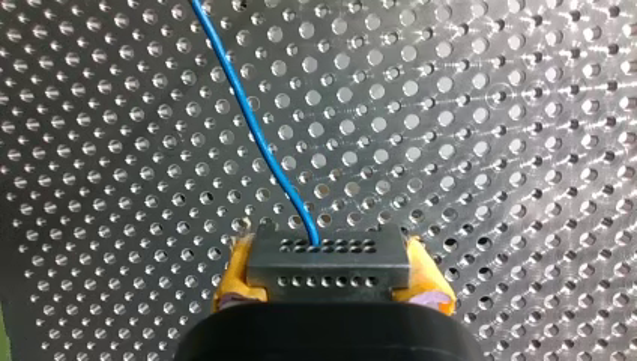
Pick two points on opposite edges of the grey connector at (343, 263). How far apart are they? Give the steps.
True size ≈ 4.4 cm
Edges: (247, 262), (408, 264)
Apparent size = √((408 − 247)² + (264 − 262)²) = 161 px
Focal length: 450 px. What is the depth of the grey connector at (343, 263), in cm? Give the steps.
Distance from the camera = focal length × true size / apparent size = 450 × 4.4 / 161 = 12.3 cm
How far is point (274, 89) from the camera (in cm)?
28.7
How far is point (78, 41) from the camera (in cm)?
30.1
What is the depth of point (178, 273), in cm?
32.7
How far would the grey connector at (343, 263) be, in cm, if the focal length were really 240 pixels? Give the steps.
Distance from the camera = focal length × true size / apparent size = 240 × 4.4 / 161 = 6.6 cm
